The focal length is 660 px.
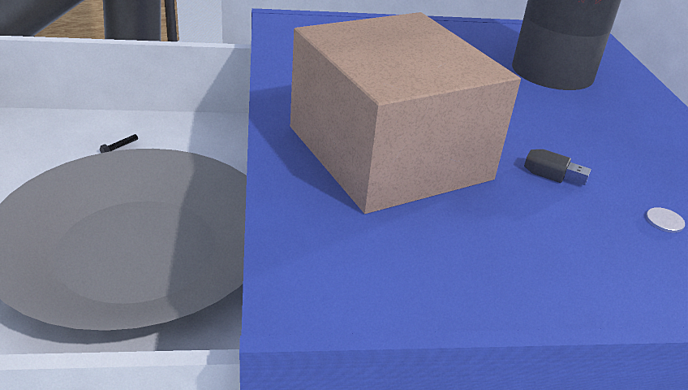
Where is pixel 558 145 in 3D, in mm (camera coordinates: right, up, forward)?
(131, 30, 403)

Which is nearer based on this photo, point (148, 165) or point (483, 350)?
point (483, 350)

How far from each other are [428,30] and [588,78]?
0.522 ft

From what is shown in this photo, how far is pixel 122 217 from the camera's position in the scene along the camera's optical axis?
0.44 m

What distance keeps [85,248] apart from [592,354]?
299mm

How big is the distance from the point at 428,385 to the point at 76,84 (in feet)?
1.32

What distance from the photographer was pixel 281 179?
35.0 centimetres

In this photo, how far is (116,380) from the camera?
0.28m

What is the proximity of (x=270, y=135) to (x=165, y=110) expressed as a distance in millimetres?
212

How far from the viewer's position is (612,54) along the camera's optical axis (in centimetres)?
52.6

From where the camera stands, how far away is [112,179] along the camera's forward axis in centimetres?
45.6

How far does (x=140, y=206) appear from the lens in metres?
0.45

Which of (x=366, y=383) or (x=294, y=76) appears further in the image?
(x=294, y=76)

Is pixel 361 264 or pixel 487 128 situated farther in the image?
pixel 487 128

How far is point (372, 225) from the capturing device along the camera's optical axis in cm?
32.5

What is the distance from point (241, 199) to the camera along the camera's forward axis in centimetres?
44.4

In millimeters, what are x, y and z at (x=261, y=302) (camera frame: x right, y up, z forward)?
(-34, -45, 277)
